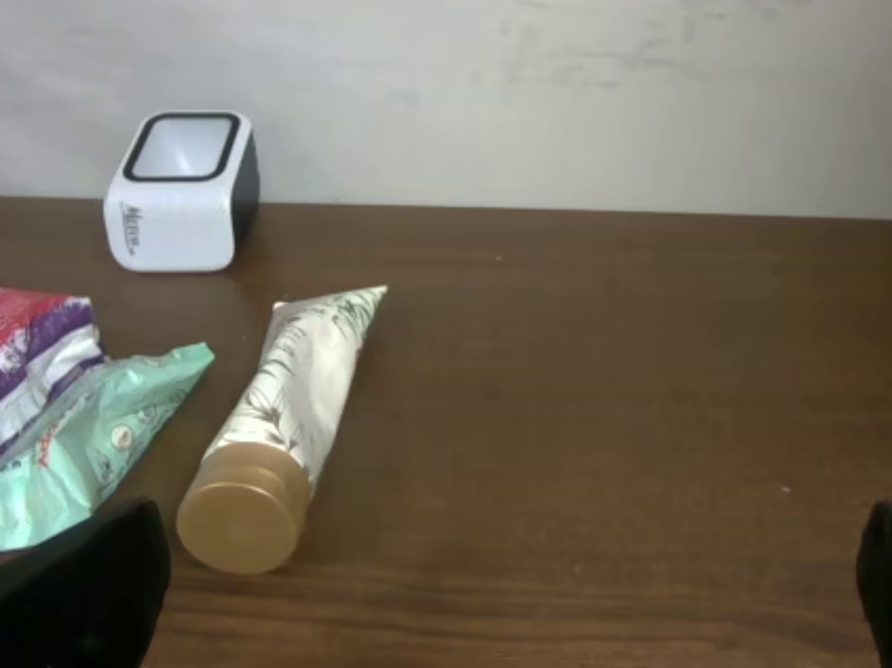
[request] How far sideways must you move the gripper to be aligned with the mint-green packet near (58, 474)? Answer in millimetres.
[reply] 185 mm left
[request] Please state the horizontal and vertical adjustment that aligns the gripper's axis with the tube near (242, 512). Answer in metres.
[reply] 0.105 m left and 0.123 m down
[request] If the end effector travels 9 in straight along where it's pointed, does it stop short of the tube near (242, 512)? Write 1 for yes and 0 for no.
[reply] 0
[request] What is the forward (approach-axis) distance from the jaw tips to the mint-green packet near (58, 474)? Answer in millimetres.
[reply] 149 mm
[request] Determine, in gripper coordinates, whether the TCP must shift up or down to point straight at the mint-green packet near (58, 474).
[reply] down
